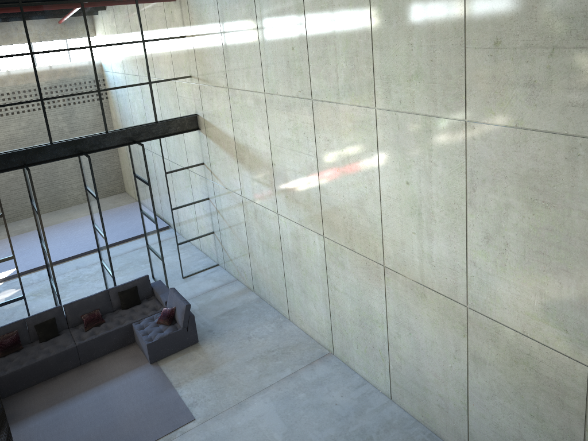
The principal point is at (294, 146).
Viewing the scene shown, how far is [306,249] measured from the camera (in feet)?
29.1

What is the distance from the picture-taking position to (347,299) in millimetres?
8115

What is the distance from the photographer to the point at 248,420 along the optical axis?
7.61 meters

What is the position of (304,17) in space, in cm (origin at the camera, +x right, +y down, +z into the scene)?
(15, -191, 743)

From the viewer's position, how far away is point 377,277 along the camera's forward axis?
7.34 meters

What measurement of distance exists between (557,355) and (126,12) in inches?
372

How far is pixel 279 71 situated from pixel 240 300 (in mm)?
5318

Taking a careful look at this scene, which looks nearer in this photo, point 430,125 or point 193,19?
point 430,125

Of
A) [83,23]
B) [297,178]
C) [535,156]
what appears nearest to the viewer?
[535,156]

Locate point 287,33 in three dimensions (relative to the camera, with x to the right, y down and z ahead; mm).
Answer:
(-103, -1770, 7873)

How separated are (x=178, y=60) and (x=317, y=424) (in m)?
7.66

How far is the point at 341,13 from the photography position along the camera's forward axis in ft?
22.1

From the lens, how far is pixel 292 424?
746cm

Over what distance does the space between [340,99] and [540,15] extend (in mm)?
3097

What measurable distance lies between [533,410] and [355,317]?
9.83ft

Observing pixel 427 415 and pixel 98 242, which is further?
pixel 98 242

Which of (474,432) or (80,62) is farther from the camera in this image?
(80,62)

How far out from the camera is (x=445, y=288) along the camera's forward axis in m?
6.26

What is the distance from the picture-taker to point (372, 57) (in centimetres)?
643

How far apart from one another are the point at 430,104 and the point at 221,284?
25.0ft

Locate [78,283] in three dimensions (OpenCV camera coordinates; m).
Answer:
(-5.25, 3.35, 12.30)

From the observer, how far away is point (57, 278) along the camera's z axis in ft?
41.7

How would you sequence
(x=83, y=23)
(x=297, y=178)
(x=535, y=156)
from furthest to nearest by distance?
1. (x=83, y=23)
2. (x=297, y=178)
3. (x=535, y=156)
